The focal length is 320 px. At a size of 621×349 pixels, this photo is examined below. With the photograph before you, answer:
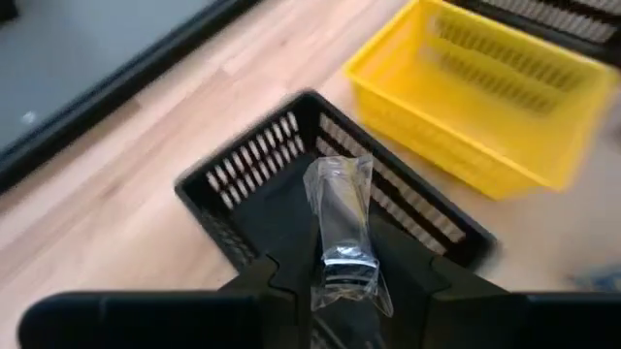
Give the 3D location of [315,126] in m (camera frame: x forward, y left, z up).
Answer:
(0.222, -0.002, 0.036)

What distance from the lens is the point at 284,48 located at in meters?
0.30

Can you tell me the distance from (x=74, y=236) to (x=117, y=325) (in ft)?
0.78

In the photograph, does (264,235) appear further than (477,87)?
No

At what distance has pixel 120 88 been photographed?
270 mm

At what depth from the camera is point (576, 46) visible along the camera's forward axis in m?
0.28

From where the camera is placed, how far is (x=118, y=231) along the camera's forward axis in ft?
0.73

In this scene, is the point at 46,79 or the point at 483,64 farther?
the point at 46,79

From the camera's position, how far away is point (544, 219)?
0.710 ft

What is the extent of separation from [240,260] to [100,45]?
0.27 m

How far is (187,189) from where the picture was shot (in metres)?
0.18

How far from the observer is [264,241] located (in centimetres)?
21.4

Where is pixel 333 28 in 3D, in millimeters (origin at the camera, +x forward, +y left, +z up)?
(312, -20, 149)

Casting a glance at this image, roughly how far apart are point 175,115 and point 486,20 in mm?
257

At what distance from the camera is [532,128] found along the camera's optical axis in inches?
9.68

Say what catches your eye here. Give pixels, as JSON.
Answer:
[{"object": "small clear packet", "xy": [340, 215]}]

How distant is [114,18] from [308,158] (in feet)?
0.86
